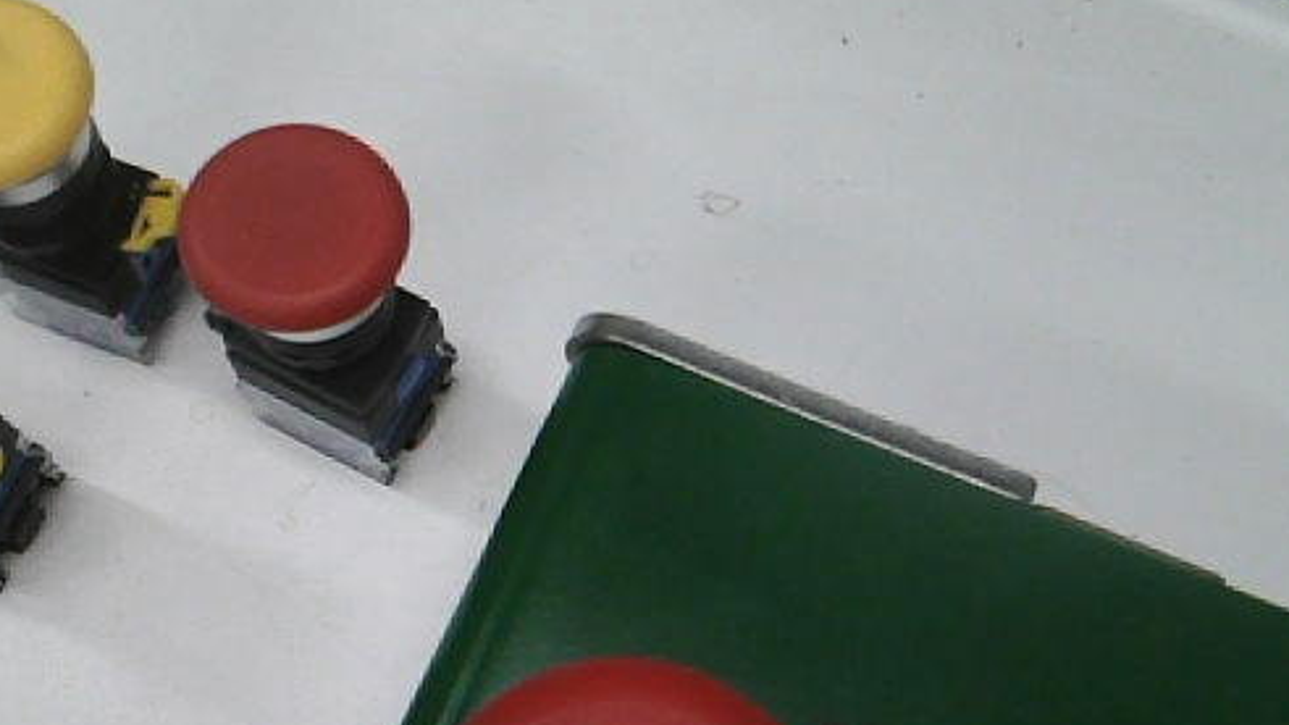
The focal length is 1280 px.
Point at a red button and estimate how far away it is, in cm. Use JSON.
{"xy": [297, 214], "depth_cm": 21.5}
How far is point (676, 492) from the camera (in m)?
0.21
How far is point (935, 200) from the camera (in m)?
0.31
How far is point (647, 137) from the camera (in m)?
0.31
